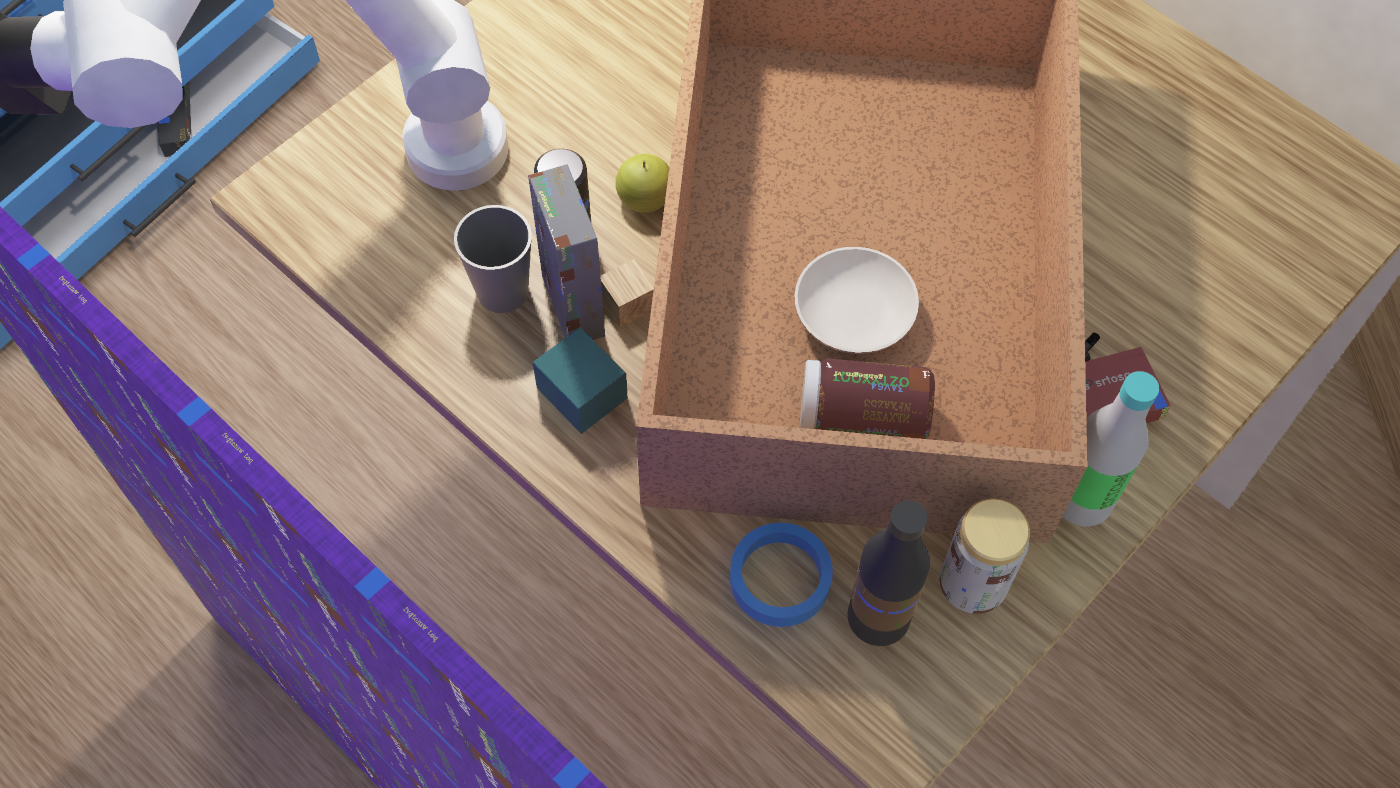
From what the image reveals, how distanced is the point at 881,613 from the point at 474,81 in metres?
0.667

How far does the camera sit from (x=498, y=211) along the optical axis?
1640mm

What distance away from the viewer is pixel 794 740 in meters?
2.319

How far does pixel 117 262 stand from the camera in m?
2.692

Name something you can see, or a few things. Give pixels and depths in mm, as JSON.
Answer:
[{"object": "box", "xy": [580, 380], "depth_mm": 1595}, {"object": "bottle", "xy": [1113, 450], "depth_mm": 1455}]

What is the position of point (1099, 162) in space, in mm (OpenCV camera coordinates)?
(443, -257, 1796)

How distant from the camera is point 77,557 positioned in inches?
96.09

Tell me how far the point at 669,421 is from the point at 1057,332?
1.301 ft

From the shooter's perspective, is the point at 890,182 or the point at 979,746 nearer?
the point at 890,182

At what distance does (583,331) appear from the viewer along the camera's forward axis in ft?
5.321

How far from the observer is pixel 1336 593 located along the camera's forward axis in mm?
2434

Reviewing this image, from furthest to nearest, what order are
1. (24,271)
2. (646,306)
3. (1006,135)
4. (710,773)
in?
(710,773)
(1006,135)
(646,306)
(24,271)

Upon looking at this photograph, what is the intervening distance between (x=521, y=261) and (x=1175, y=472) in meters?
0.685

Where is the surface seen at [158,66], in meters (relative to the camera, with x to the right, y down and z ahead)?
(-0.434, -0.263, 1.300)

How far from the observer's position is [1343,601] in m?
2.429

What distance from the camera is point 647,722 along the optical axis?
7.641 feet

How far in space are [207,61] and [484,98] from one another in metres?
1.292

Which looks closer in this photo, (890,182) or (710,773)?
(890,182)
